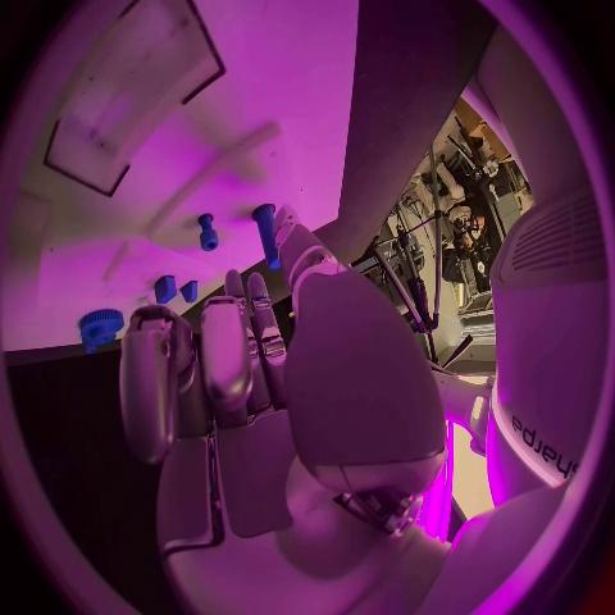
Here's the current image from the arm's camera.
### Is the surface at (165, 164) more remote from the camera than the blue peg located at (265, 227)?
no

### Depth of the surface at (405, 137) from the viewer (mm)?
It's 125 millimetres away.

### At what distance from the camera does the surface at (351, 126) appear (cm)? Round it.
Somewhere near 10 centimetres.

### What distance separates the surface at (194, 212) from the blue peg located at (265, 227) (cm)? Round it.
Roughly 6 centimetres.

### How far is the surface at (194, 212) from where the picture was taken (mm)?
Approximately 99 millimetres.

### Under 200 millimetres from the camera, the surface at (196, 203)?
yes

